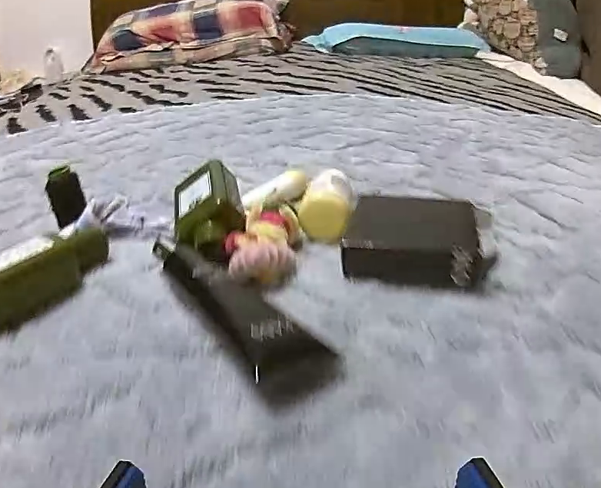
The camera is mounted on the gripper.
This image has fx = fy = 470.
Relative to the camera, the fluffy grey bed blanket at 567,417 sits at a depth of 15.9 centimetres.
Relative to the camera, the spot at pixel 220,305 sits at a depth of 20.4 centimetres.
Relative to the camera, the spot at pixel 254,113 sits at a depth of 62.9 centimetres.
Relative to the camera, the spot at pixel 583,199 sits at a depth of 38.1 centimetres.
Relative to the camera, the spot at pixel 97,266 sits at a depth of 28.6 centimetres.
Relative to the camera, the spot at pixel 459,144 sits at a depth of 50.4 centimetres.
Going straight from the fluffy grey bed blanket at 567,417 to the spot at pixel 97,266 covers 27.5 centimetres.
